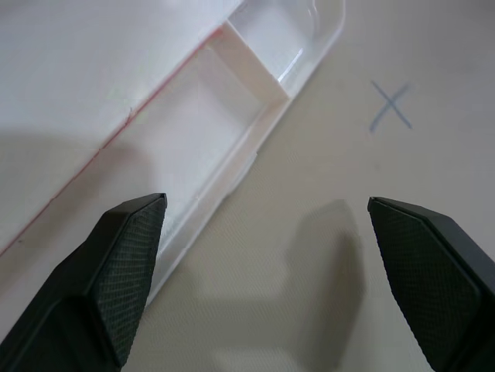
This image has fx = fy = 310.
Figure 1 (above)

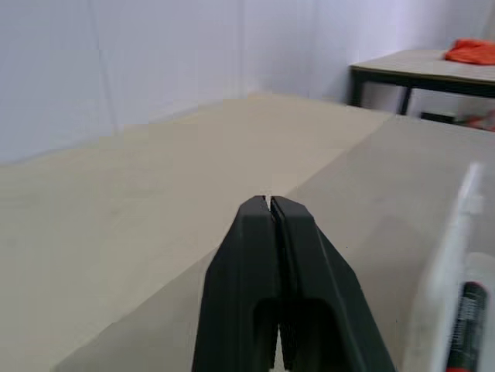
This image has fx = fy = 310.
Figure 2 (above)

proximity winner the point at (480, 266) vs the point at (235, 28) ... the point at (480, 266)
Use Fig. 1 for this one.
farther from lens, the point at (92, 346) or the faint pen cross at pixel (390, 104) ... the faint pen cross at pixel (390, 104)
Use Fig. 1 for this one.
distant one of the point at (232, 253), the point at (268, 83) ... the point at (268, 83)
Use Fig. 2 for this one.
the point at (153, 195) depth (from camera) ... 399 millimetres
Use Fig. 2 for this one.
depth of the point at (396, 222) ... 346 millimetres
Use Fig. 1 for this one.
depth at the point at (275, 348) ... 91 millimetres
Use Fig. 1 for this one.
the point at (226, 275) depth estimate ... 99 millimetres
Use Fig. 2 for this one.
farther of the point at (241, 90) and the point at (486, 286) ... the point at (241, 90)
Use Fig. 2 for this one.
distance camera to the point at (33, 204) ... 377 millimetres
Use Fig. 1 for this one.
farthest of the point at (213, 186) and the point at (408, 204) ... the point at (213, 186)
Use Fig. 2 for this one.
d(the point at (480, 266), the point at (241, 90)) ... 739 millimetres
